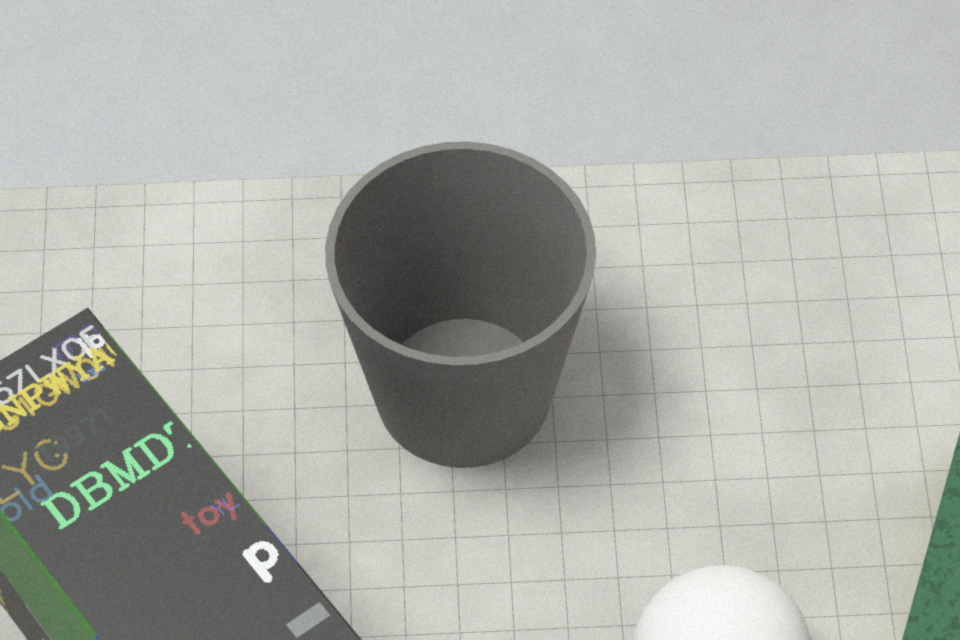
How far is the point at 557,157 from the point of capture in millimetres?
2045

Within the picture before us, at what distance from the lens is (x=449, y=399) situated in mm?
908

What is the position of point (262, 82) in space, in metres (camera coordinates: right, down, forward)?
(-0.160, -0.175, 2.084)

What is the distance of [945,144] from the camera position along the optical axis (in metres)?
2.049

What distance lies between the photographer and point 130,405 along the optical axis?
0.857m

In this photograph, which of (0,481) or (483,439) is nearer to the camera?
(0,481)

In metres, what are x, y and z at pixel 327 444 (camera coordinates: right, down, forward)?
(-0.052, 0.042, 0.967)

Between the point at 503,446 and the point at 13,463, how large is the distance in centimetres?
18.1

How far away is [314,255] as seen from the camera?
1.010m

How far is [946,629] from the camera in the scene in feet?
2.948

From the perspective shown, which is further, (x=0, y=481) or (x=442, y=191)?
(x=442, y=191)

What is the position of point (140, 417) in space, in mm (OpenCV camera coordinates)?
(-102, 29, 855)

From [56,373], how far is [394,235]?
13.8 cm

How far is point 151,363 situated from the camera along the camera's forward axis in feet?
3.233

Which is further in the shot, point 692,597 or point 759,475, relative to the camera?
point 759,475

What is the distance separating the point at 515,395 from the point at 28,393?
15.8cm

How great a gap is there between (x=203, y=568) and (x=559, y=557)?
0.518ft

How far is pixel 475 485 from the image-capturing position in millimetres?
958

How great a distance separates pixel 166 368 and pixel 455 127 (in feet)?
3.581

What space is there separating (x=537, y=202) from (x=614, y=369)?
7.9 cm

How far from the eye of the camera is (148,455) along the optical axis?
2.782 feet
